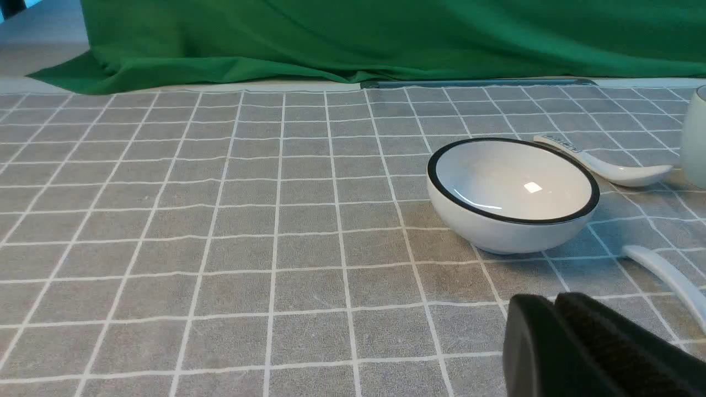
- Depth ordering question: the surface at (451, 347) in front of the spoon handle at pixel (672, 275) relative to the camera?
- yes
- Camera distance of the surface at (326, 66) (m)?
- It's roughly 0.615 meters from the lens.
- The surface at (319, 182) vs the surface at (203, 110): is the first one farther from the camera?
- no
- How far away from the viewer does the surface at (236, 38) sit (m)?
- About 0.597 meters.
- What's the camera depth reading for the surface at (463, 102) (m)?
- Estimated at 0.574 meters.
